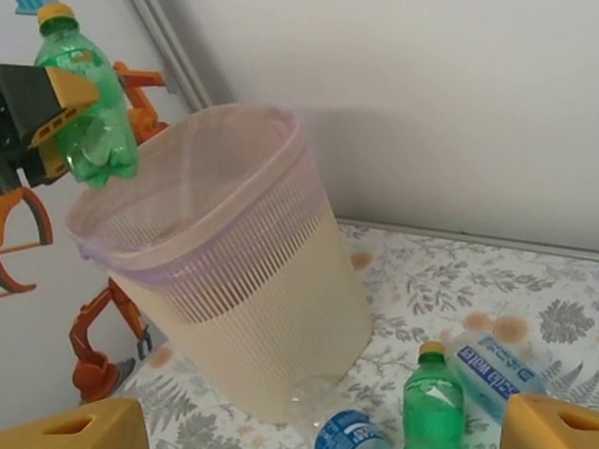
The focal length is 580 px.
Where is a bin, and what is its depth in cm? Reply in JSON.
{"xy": [260, 290], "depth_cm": 57.1}
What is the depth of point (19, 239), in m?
0.787
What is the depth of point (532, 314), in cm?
66.4
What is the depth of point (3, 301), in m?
0.778
